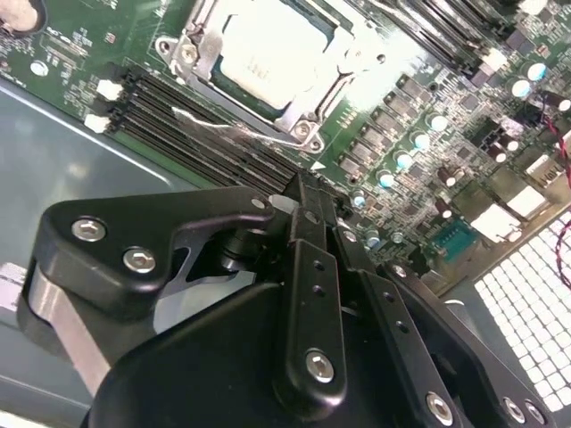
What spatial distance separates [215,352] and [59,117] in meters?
0.188

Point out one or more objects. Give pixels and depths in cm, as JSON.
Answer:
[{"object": "locking lever", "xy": [259, 136], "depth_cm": 20.1}]

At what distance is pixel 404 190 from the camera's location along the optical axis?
0.215m

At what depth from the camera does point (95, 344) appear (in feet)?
0.202

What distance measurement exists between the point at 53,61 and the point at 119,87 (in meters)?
0.043

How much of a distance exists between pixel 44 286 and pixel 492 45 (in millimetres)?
191

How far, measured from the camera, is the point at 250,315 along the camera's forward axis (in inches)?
2.97

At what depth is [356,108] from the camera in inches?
7.49

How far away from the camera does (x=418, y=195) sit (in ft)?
0.711

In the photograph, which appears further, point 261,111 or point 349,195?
point 349,195

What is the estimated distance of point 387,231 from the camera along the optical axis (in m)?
0.232

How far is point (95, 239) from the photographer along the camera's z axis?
0.069 m

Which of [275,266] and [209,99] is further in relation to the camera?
[209,99]

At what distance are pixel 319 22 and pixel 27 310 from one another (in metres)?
0.159

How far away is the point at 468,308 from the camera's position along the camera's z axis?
0.653ft

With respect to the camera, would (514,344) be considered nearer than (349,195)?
Yes

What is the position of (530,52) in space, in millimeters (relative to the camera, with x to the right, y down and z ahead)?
(122, -79, 173)

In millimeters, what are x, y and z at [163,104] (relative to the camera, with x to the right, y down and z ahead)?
(-65, -58, 191)
